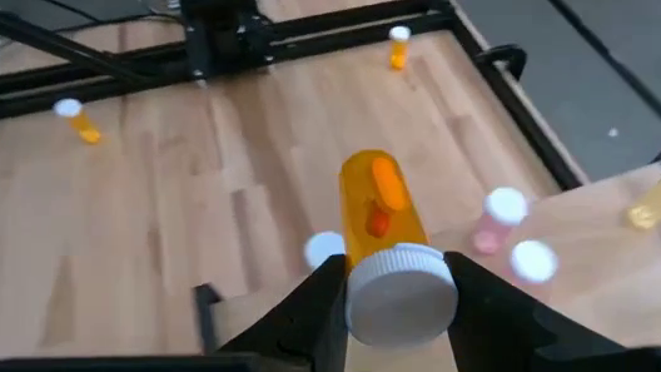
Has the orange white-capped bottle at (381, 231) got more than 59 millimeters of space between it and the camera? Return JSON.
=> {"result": true}
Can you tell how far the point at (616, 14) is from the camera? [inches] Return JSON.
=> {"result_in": 81.3}
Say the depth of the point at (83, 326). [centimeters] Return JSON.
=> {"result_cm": 43.9}
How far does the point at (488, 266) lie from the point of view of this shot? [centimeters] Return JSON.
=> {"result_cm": 30.0}
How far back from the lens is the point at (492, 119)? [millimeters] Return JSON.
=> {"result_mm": 572}
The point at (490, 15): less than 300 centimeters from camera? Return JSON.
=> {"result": true}
